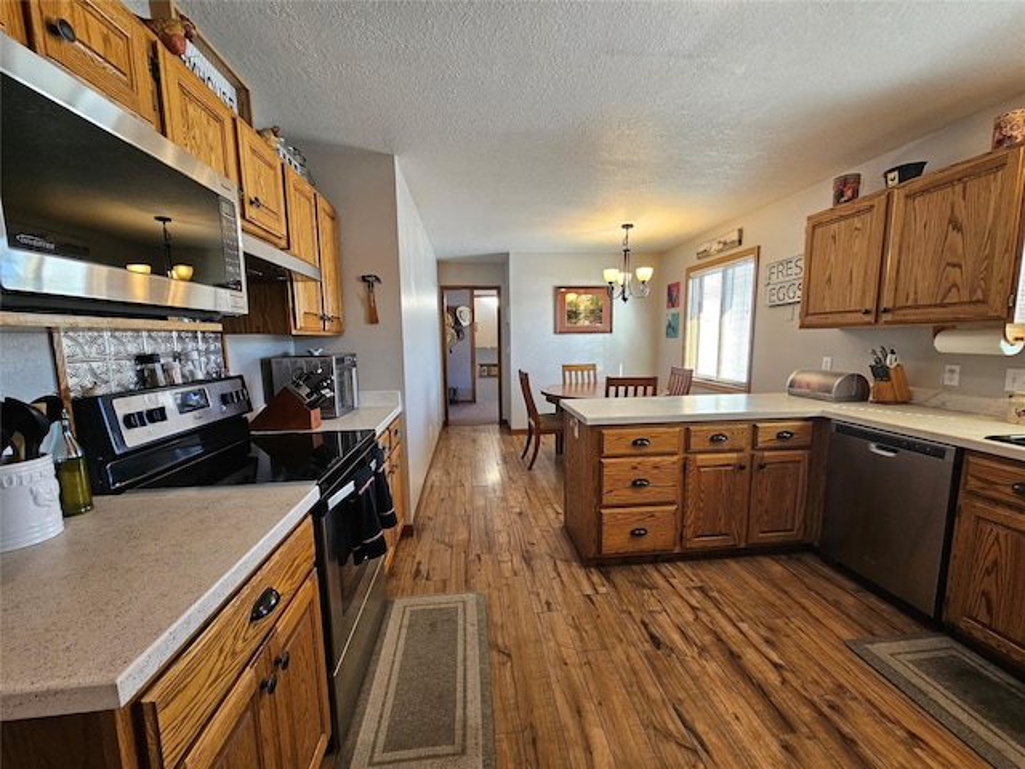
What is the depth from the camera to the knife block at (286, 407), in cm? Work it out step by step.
Edges: (250, 421), (321, 419)
Real size across the view: about 32.8 cm
Size in the image = sqrt((321 - 250)^2 + (421 - 419)^2) = 71 px
Focal length: about 410 px
Distance from the camera = focal length * real size / size in the image = 410 * 32.8 / 71 = 189.4 cm
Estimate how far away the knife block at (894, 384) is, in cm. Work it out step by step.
Edges: (870, 391), (911, 391)
Real size across the view: about 23.9 cm
Size in the image = 911 - 870 = 41 px
Distance from the camera = focal length * real size / size in the image = 410 * 23.9 / 41 = 239.0 cm
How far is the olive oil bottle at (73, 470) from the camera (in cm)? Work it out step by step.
Edges: (63, 411), (80, 515)
Real size across the view: about 25.1 cm
Size in the image = sqrt((80 - 63)^2 + (515 - 411)^2) = 105 px
Distance from the camera = focal length * real size / size in the image = 410 * 25.1 / 105 = 98.0 cm
